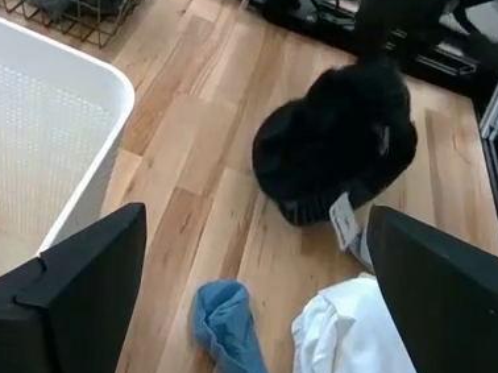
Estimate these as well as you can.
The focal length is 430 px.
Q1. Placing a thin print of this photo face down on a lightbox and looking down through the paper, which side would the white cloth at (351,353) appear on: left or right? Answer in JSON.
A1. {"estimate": "left"}

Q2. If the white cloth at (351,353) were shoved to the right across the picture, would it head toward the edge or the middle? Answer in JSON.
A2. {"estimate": "the edge"}

